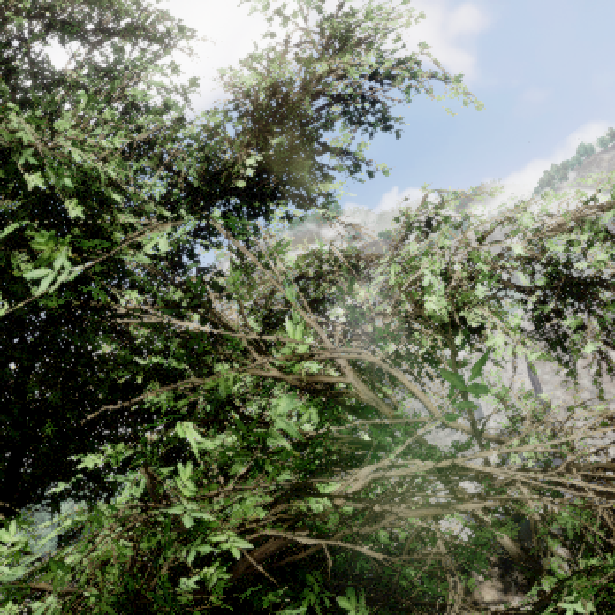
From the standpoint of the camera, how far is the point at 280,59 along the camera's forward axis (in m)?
4.58

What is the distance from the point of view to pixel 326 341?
6.95 feet

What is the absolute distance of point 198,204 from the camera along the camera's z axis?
5.13 metres

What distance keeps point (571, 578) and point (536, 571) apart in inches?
14.0

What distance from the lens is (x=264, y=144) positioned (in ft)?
15.1

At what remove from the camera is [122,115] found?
5.26m

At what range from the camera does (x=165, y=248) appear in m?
1.87

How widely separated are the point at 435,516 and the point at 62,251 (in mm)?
1525

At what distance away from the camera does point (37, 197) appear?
340 cm

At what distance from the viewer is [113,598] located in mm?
1539

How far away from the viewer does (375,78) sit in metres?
5.28

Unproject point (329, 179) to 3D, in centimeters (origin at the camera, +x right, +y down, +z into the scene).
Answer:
(23, -135, 569)

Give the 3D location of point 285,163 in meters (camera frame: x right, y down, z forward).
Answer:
(-0.21, -1.42, 5.34)

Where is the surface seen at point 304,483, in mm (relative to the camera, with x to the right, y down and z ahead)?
(-4, 431, 1500)
